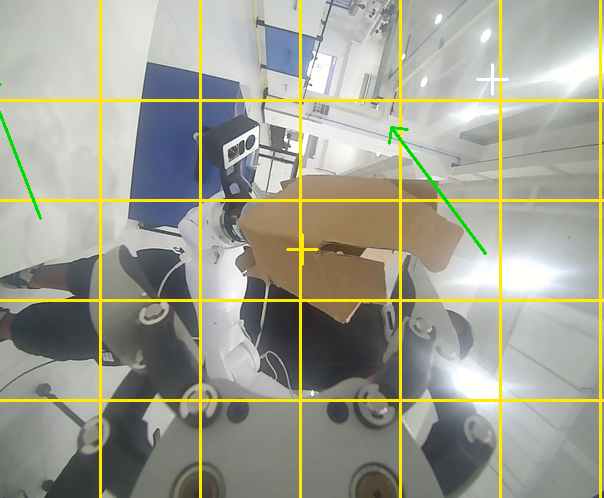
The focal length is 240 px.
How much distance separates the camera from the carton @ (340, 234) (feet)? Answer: 0.4 feet
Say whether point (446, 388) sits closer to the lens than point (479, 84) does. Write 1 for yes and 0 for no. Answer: 1
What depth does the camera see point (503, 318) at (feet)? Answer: 14.5 feet
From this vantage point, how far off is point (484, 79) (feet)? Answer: 13.3 feet
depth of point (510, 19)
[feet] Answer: 10.9 feet
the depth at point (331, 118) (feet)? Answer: 17.7 feet
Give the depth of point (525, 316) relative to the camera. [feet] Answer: 13.8 feet
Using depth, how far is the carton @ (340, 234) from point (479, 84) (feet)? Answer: 19.5 feet
